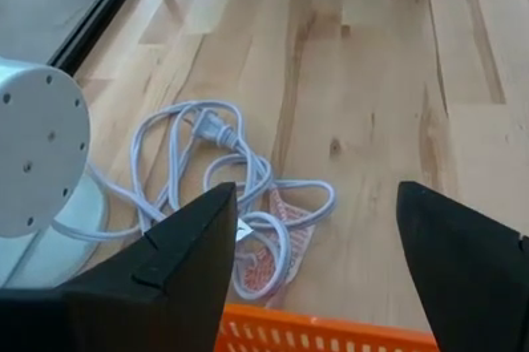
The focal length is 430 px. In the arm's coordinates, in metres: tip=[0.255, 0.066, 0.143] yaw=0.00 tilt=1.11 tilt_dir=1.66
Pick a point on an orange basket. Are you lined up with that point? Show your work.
Orange basket: at (263, 332)
Going straight down, the gripper lands at: (348, 329)
Offset right in the image ≈ -0.040 m
Offset up in the image ≈ 0.005 m
Image right, in the arm's axes = (cos(yaw), sin(yaw)) = (cos(0.00), sin(0.00)) = (1.000, 0.000)
Image up, in the arm's axes = (-sin(yaw), cos(yaw)) = (0.000, 1.000)
Move = offset right × image right + offset up × image up = -0.040 × (1.000, 0.000) + 0.005 × (0.000, 1.000) = (-0.040, 0.005) m
Goal = tip + move = (0.255, 0.066) + (-0.040, 0.005) = (0.215, 0.071) m
Length of the move = √((-0.040)² + 0.005²) = 0.040 m
Lined up (within 0.02 m)? 0.040 ≥ 0.02, so no
